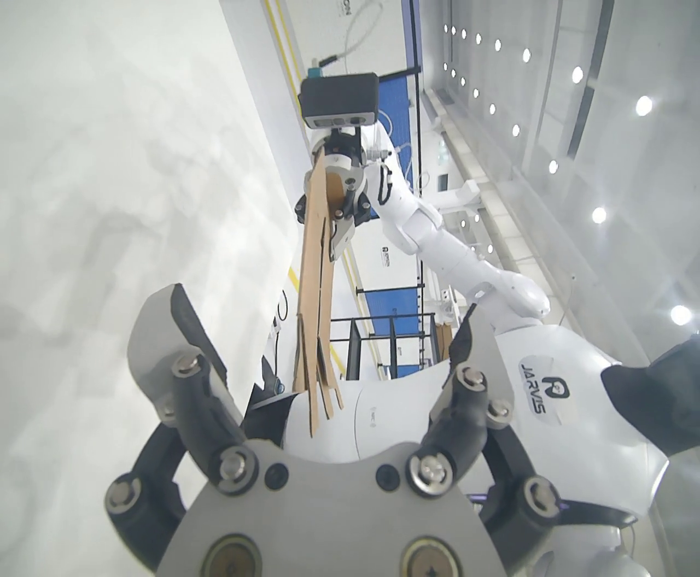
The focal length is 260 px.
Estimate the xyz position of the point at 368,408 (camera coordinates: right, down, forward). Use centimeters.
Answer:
(6.8, 23.0, 51.6)

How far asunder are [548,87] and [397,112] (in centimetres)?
319.2

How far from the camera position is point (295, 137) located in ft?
8.00

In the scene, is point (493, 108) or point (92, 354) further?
point (493, 108)

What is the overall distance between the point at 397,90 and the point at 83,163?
2.85 meters

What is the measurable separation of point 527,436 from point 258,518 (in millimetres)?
411

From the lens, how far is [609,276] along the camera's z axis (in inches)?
128.91

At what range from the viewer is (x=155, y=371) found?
2.99 inches

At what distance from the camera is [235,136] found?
18.13 inches

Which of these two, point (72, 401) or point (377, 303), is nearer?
point (72, 401)

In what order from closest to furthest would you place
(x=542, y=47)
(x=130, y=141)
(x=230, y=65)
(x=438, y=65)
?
(x=130, y=141) → (x=230, y=65) → (x=542, y=47) → (x=438, y=65)

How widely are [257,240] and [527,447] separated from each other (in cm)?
54.8

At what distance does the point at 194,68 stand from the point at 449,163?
21.300ft

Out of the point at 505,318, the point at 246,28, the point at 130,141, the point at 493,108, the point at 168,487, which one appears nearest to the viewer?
the point at 168,487

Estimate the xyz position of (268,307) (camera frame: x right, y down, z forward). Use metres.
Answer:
(-0.139, 0.031, 0.553)

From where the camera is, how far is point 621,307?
3.15 m

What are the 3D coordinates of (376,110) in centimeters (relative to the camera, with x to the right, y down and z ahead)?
(3.5, -15.4, 21.5)

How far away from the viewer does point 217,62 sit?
0.41 meters

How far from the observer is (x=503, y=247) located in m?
4.98

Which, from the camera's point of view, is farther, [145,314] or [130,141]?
[130,141]

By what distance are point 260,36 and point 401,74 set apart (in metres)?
1.21

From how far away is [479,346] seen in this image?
3.75 inches

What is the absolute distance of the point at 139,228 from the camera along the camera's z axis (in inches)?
10.76
